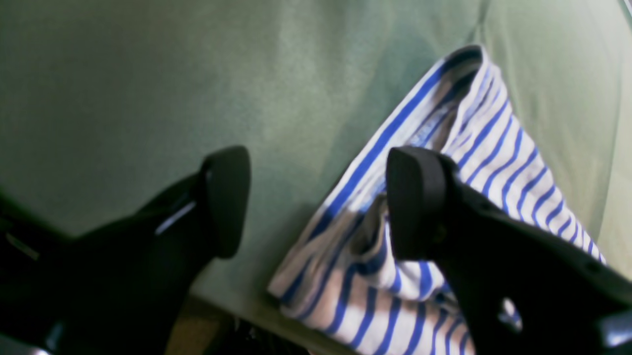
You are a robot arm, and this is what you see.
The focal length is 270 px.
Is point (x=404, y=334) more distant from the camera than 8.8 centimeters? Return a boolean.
true
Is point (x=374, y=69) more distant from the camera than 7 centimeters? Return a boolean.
true
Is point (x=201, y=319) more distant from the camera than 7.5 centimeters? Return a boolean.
true
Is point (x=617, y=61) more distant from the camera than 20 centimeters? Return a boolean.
true
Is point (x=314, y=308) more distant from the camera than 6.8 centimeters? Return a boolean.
true
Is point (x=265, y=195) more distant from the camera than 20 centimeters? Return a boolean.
false
